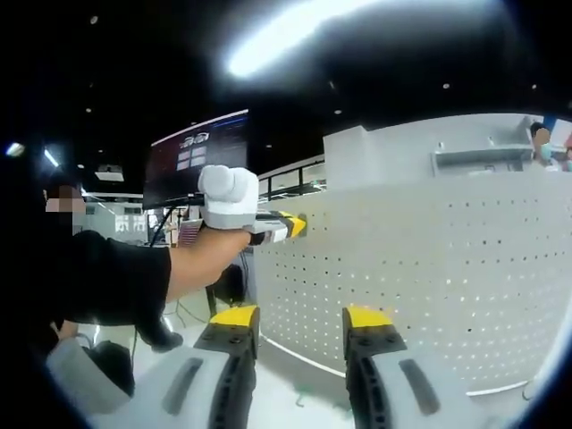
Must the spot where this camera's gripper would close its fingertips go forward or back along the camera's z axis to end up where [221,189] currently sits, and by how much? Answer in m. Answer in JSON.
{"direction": "forward", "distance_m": 0.062}

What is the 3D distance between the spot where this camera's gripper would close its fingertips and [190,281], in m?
0.148

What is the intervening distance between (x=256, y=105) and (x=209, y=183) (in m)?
2.816

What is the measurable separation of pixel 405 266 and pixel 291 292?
0.236 m

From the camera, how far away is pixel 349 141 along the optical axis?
2733mm

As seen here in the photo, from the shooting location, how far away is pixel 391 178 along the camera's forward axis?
2.459 m

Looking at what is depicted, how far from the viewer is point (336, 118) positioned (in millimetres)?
2575

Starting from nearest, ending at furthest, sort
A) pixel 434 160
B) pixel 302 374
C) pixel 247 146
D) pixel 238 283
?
pixel 302 374 < pixel 247 146 < pixel 434 160 < pixel 238 283

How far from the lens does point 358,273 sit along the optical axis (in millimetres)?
278

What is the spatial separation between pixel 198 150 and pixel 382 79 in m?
2.253

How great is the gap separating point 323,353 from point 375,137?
3002 millimetres

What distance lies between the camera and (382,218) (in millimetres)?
254

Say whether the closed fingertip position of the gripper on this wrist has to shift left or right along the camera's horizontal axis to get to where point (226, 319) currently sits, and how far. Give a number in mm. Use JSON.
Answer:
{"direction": "left", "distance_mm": 51}

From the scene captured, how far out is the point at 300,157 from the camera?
151.26 inches

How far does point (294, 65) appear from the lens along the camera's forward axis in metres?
1.694

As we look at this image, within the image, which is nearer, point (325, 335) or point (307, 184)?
point (325, 335)

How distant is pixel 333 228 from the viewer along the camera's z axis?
31.0 cm

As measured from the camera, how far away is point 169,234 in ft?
13.043

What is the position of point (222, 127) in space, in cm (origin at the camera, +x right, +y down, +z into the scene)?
(-29.0, -36.1, 64.0)

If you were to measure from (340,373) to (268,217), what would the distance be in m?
0.348

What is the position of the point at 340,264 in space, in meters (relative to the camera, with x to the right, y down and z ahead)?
(0.073, 0.074, 0.299)

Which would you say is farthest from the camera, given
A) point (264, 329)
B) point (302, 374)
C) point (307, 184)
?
point (307, 184)

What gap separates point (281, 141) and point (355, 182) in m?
1.627

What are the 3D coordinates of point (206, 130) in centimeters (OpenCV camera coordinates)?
(-37.1, -36.3, 65.4)

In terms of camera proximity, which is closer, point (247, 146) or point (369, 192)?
point (369, 192)

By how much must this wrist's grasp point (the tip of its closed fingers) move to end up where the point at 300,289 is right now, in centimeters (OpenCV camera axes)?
(-0.3, 8.4, 23.0)

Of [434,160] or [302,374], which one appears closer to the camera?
[302,374]
